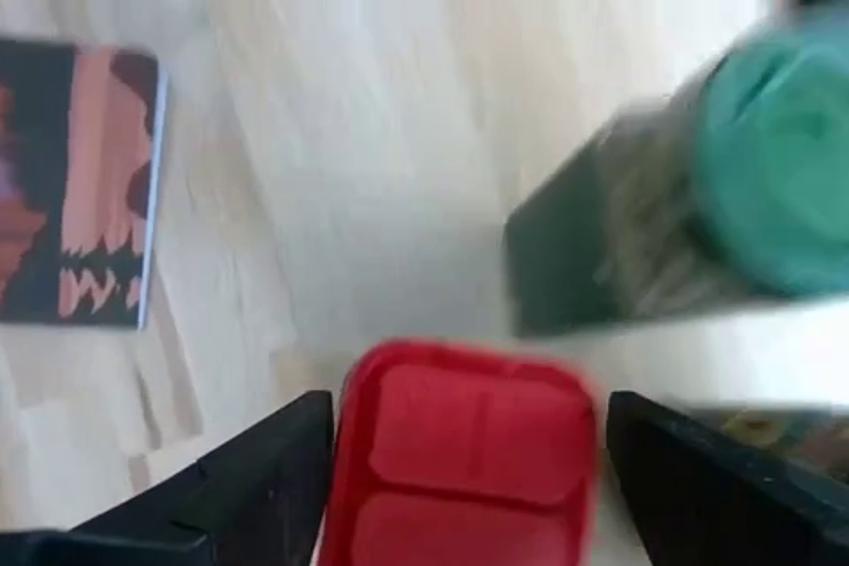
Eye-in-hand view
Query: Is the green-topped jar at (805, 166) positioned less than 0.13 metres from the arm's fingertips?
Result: Yes.
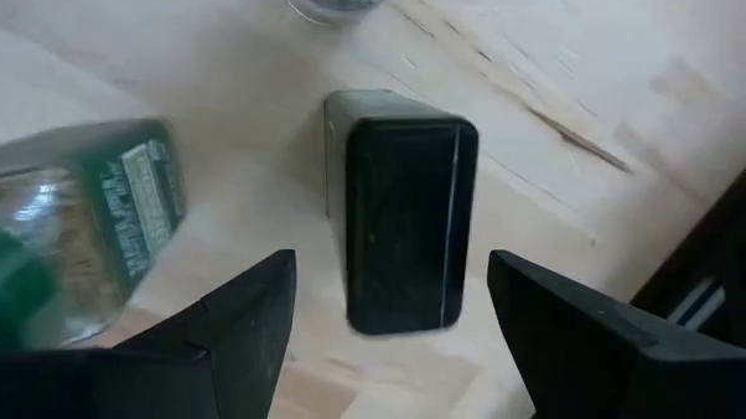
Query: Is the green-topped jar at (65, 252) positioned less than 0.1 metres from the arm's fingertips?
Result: Yes.
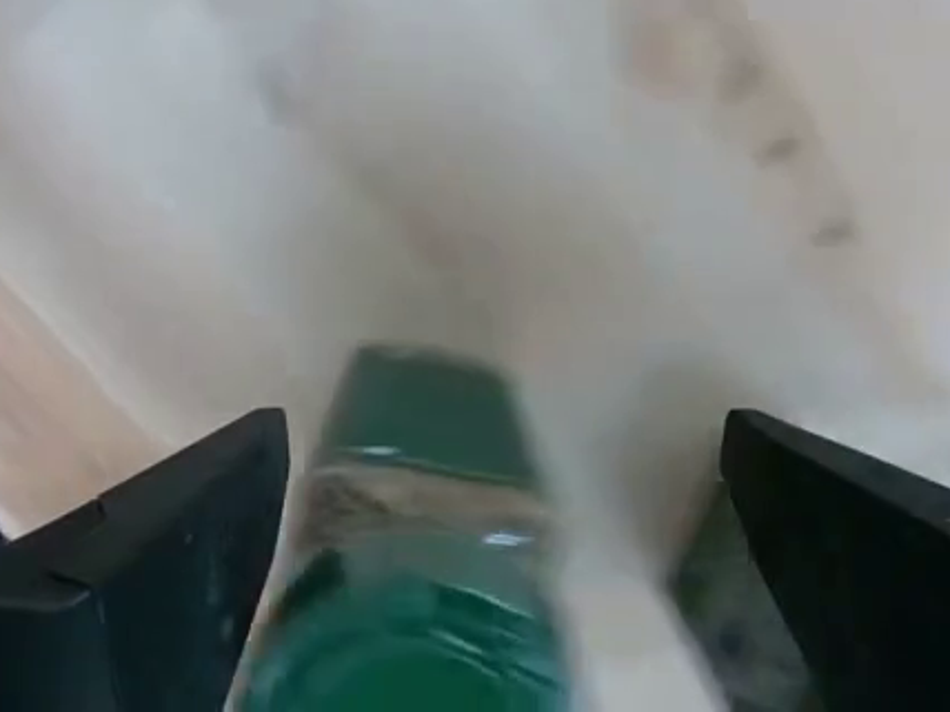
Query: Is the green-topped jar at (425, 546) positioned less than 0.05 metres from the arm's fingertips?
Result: Yes.
